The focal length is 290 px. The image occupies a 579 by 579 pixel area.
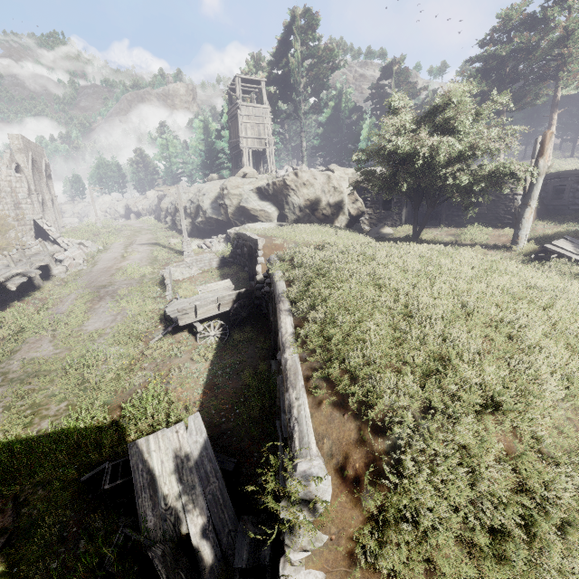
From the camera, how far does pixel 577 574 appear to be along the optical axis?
2684 mm

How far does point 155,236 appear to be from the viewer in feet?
89.7

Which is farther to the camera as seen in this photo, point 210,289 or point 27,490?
point 210,289

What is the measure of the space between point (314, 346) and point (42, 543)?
566 cm

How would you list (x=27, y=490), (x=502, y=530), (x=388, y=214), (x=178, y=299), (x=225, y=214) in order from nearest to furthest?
(x=502, y=530)
(x=27, y=490)
(x=178, y=299)
(x=388, y=214)
(x=225, y=214)

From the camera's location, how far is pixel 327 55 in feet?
97.2

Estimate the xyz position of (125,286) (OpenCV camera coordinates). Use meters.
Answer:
(-8.64, -0.17, 15.23)

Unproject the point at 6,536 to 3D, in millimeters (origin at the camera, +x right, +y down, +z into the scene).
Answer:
(-4837, 4233, 4953)

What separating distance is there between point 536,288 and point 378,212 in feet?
53.6

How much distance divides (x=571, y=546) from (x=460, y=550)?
97 cm

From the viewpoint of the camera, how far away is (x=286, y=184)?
1972 cm

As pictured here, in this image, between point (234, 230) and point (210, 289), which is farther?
point (234, 230)

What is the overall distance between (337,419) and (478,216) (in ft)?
58.9

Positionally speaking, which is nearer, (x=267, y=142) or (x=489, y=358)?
(x=489, y=358)

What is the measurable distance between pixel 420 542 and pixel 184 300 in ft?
34.1

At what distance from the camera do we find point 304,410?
11.9 ft

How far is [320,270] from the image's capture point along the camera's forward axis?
7.59m

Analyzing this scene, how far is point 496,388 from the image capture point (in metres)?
3.33

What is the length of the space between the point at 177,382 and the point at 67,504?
11.4 feet

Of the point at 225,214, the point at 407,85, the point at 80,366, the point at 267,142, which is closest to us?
the point at 80,366

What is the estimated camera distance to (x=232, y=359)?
945cm

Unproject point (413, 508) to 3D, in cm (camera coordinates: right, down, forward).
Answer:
(122, 216, 284)

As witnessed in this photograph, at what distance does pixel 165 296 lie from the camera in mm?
14219
